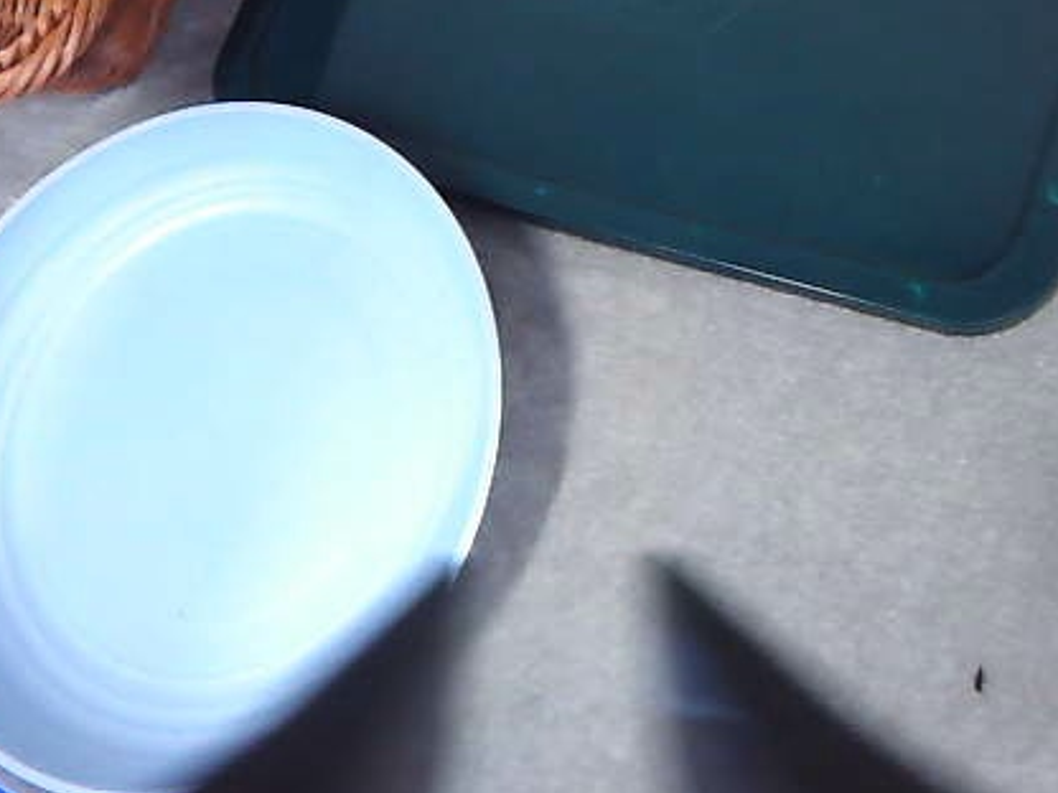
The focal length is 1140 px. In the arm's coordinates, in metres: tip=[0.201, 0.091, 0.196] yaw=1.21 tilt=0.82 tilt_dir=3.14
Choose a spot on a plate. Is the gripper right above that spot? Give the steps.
Plate: pixel (192, 446)
Where the gripper would land: (804, 698)
Offset right in the picture: about -0.175 m
Offset up in the picture: about 0.073 m
Picture right, in the arm's axes = (cos(yaw), sin(yaw)) = (cos(1.21), sin(1.21)) = (0.353, 0.936)
Picture up, in the arm's axes = (-sin(yaw), cos(yaw)) = (-0.936, 0.353)
Move = offset right * picture right + offset up * picture up = -0.175 * (0.353, 0.936) + 0.073 * (-0.936, 0.353) = (-0.130, -0.138) m
Target = tip + move = (0.201, 0.091) + (-0.130, -0.138) = (0.071, -0.047) m
Distance to move = sqrt((-0.130)^2 + (-0.138)^2) = 0.190 m
Lined up (within 0.02 m)? 0.190 >= 0.02, so no
